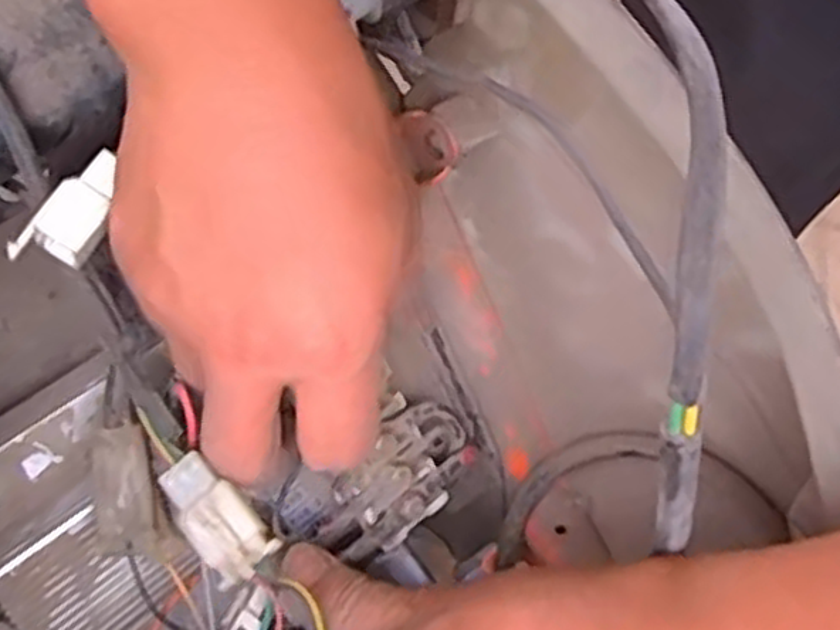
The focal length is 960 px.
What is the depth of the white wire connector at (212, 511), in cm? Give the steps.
Opposite edges: (170, 466), (257, 574)
Physical size ≈ 3.7 cm
Size in the image = √((257 - 170)² + (574 - 466)²) = 139 px
Depth = focal length × physical size / size in the image = 960 × 3.7 / 139 = 25.6 cm
